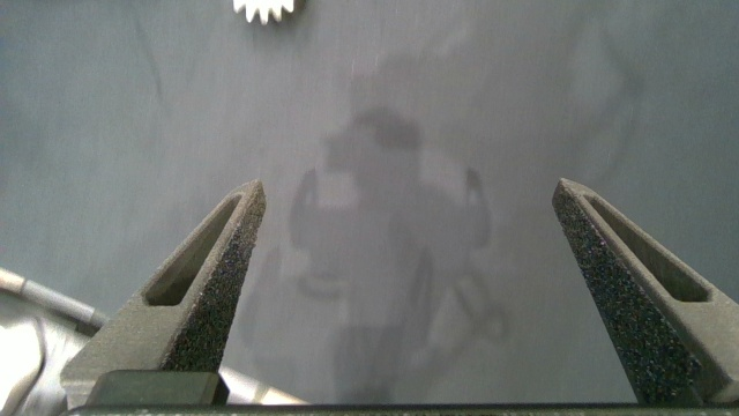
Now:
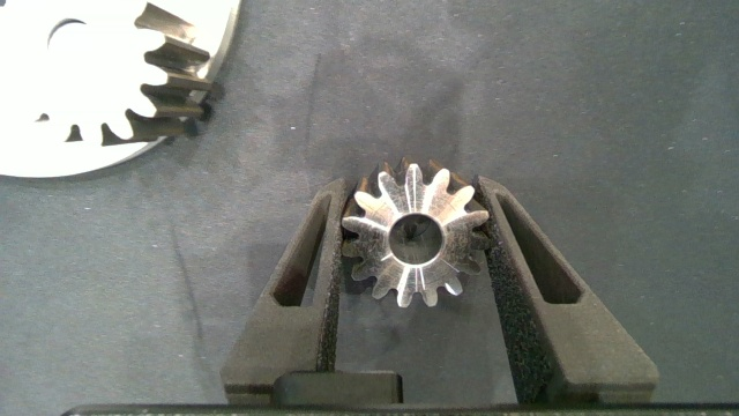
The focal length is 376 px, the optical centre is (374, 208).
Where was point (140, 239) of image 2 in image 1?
[119, 28]
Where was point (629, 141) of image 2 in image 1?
out of view
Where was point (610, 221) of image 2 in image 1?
out of view
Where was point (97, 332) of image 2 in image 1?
[101, 96]
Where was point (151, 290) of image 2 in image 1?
[130, 62]
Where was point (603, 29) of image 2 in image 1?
out of view
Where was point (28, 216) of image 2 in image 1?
[53, 22]
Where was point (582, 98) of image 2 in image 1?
out of view
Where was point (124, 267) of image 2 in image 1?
[112, 49]
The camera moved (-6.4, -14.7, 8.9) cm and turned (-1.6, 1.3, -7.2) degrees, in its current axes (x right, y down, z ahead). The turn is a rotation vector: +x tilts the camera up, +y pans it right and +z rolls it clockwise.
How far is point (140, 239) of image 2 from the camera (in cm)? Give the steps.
Same point in image 1: (119, 28)
Lens distortion: small
Corrected for the turn = (119, 28) rotated by (1.6, -1.3, 7.2) degrees = (129, -20)
Disparity in y = -20 - 239 = -259 px
Pixels from centre = -20 - 208 = -228 px
Depth = (focal length * move down - pixels from centre * move ahead) / disparity = (376 * (-14.7) - (-228) * 8.9) / (-259) = (-5527.2 - (-2029.2)) / (-259) = -3498 / (-259) = 13.5 cm
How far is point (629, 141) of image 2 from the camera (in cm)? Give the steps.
Same point in image 1: out of view, so can't triangulate
Depth: about 12.2 cm
